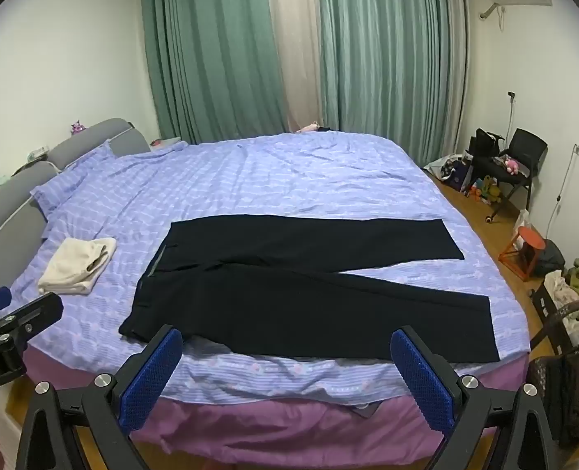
point (487, 127) distance to camera	1894 mm
depth reading for point (249, 290)	557 mm
point (232, 125) depth estimate	2422 mm
viewer distance to point (358, 68)	1967 mm
viewer distance to point (229, 284)	566 mm
